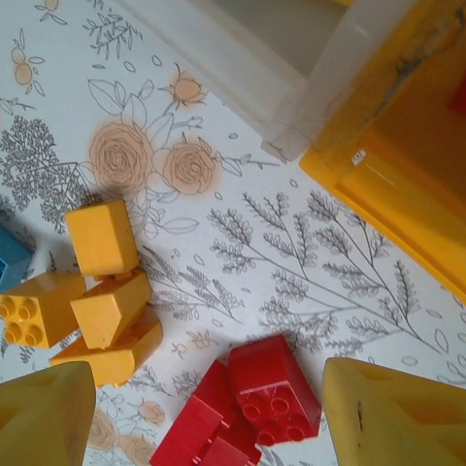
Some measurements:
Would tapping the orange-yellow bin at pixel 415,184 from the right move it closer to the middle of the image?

yes

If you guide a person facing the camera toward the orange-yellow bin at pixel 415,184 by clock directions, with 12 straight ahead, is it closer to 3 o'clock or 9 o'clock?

9 o'clock

